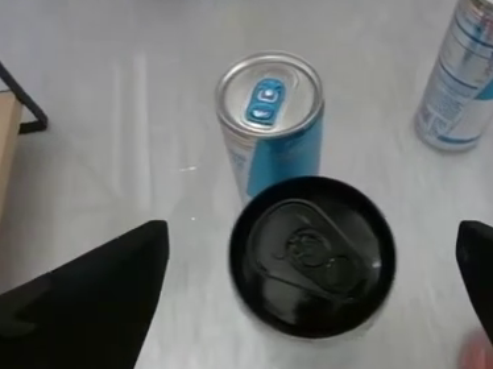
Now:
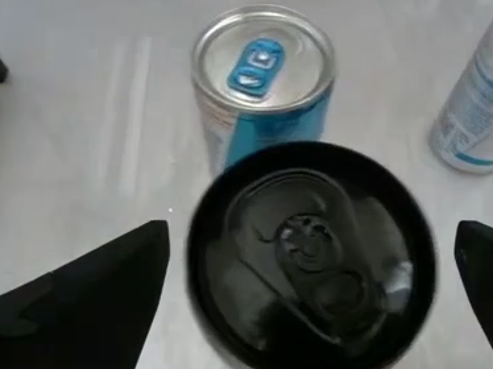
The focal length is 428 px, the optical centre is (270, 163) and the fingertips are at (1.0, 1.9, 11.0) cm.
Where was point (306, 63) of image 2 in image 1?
[302, 93]
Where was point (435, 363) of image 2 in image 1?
[441, 312]
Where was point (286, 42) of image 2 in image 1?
[285, 79]
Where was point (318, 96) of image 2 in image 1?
[314, 117]
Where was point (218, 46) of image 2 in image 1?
[233, 88]
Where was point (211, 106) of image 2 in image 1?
[235, 135]
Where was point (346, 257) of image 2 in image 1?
[334, 250]
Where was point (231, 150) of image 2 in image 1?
[253, 166]
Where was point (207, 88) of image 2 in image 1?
[231, 123]
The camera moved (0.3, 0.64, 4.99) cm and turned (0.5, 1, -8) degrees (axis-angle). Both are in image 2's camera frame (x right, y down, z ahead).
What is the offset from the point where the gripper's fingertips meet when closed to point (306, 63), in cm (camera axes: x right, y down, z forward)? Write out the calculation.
Match in image 1: (302, 93)
Lens distortion: small
Corrected for the turn = (302, 93) rotated by (-0.5, -1, 8) degrees = (304, 102)
Disparity in y = 102 - 63 = 39 px
Pixels from centre = 102 - 163 = -61 px
Depth = (focal length * move down - pixels from centre * move ahead) / disparity = (428 * 0.64 - (-61) * 4.99) / 39 = (273.92 - (-304.39)) / 39 = 578.31 / 39 = 14.8 cm
Right of the camera = (x - centre x) * depth / focal length = (306 - 270) * 14.8 / 428 = 1.2 cm
Down from the camera = (y - centre y) * depth / focal length = (63 - 163) * 14.8 / 428 = -3.5 cm
Offset = (right, down, depth) - fingertips = (1.2, -3.5, 14.8) - (1.0, 1.9, 11.0) = (0.2, -5.4, 3.8) cm
Would closing now pinch that exact spot? no
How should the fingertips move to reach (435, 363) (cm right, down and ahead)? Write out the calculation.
Match in image 1: (441, 312)
Lens distortion: small
Corrected for the turn = (441, 312) rotated by (-0.5, -1, 8) degrees = (410, 337)
Disparity in y = 337 - 363 = -26 px
Pixels from centre = 337 - 163 = 174 px
Depth = (focal length * move down - pixels from centre * move ahead) / disparity = (428 * 0.64 - 174 * 4.99) / (-26) = (273.92 - 868.26) / (-26) = -594.34 / (-26) = 22.9 cm
Right of the camera = (x - centre x) * depth / focal length = (435 - 270) * 22.9 / 428 = 8.8 cm
Down from the camera = (y - centre y) * depth / focal length = (363 - 163) * 22.9 / 428 = 10.7 cm
Offset = (right, down, depth) - fingertips = (8.8, 10.7, 22.9) - (1.0, 1.9, 11.0) = (7.8, 8.8, 11.9) cm
Would closing now pinch that exact spot? no
